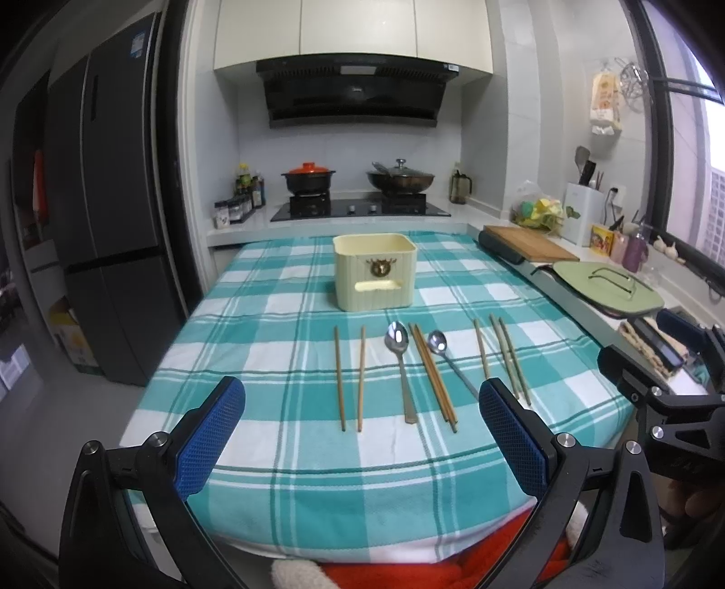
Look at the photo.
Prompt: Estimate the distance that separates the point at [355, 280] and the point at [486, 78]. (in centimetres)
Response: ~127.8 centimetres

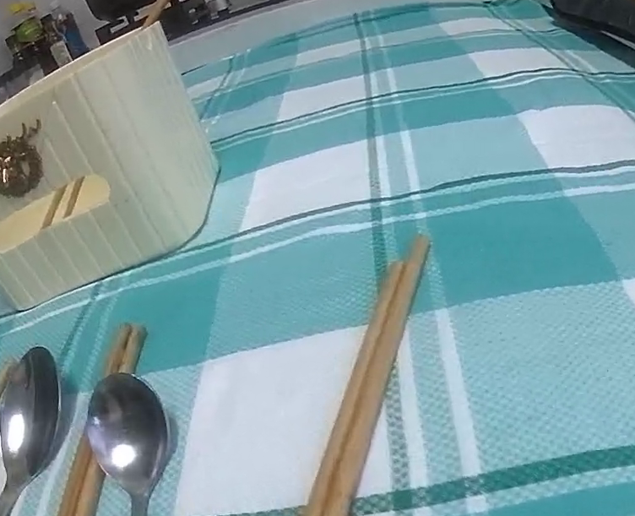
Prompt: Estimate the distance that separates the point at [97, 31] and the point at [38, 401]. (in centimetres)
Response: ~92.9 centimetres

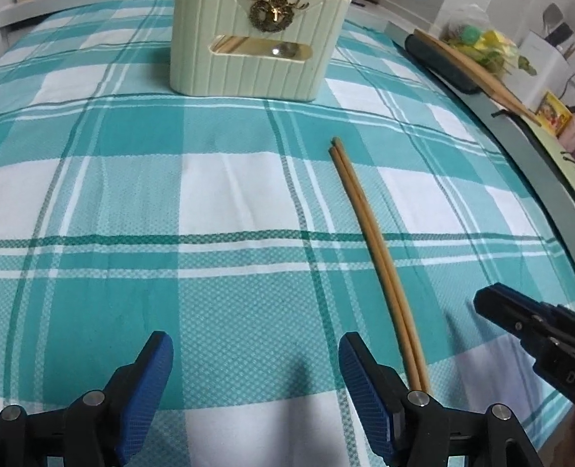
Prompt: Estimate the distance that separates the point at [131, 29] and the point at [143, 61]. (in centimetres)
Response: ~16.5 centimetres

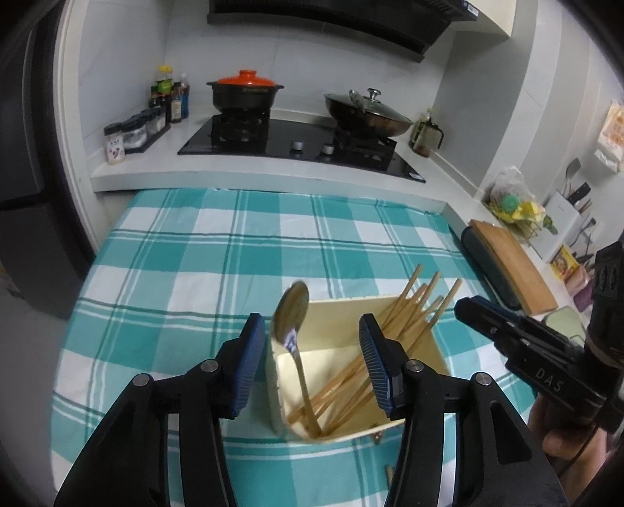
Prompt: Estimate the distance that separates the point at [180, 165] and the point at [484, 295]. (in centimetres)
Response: ~79.6 centimetres

